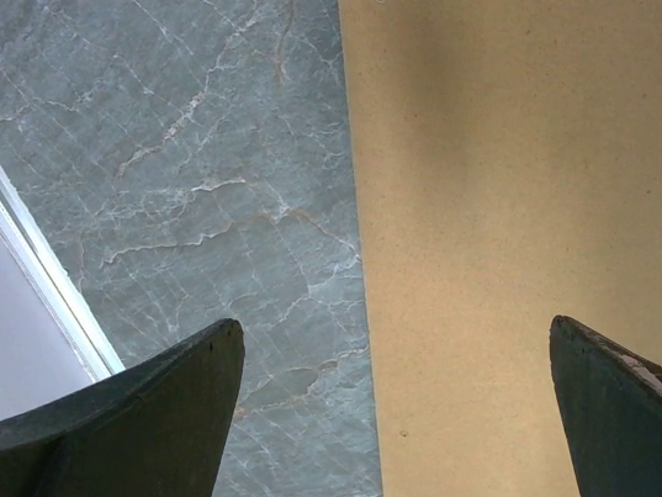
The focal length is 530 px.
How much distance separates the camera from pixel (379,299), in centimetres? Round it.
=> 23 centimetres
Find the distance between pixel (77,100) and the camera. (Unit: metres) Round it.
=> 0.23 metres
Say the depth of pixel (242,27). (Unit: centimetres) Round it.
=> 20 centimetres
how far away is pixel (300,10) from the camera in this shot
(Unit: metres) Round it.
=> 0.19 metres
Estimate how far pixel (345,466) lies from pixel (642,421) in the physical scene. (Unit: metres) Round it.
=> 0.23 metres
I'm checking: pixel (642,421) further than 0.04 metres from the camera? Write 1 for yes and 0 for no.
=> 1
